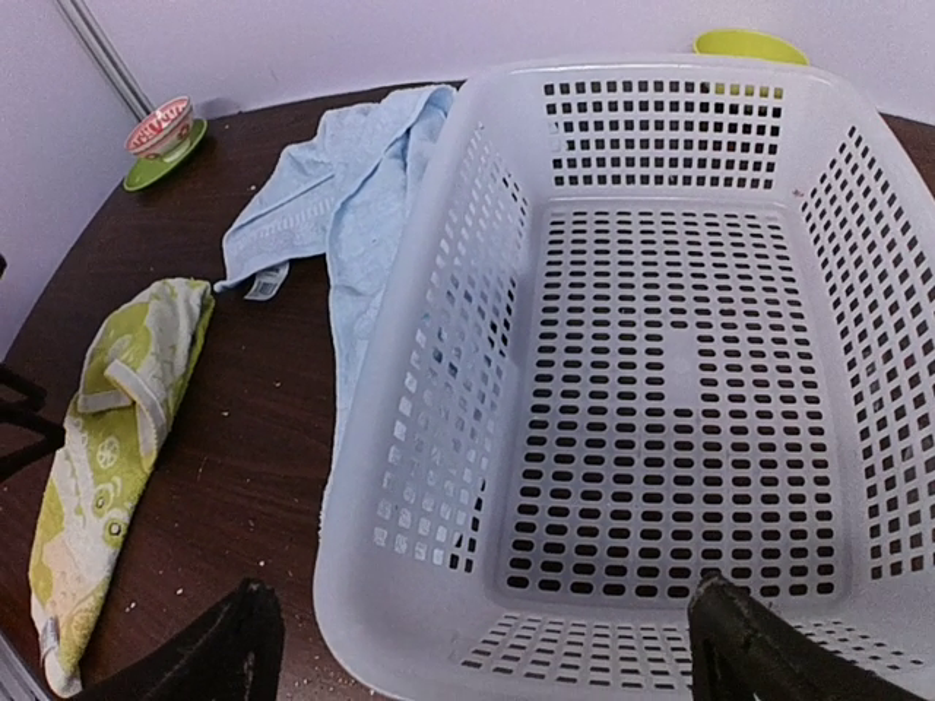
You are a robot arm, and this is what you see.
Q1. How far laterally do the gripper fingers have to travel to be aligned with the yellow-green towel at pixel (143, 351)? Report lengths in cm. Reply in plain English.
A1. The lateral move that lines the hand up with the yellow-green towel at pixel (143, 351) is 25 cm left.

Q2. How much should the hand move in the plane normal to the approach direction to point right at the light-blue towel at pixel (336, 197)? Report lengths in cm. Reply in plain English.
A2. To center the light-blue towel at pixel (336, 197) on the tool axis, the gripper moves 12 cm left and 4 cm up.

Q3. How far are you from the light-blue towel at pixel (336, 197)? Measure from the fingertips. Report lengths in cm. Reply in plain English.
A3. The light-blue towel at pixel (336, 197) sits 38 cm from the gripper's fingertips.

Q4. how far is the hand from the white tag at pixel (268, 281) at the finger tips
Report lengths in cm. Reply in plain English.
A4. Right now, the white tag at pixel (268, 281) is 36 cm from the gripper tips.

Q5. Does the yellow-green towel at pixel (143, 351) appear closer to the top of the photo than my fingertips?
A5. Yes.

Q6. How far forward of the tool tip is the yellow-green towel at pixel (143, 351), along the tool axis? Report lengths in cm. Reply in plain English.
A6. Along the gripper's pointing direction, the yellow-green towel at pixel (143, 351) lies ahead of the fingertips by 23 cm.

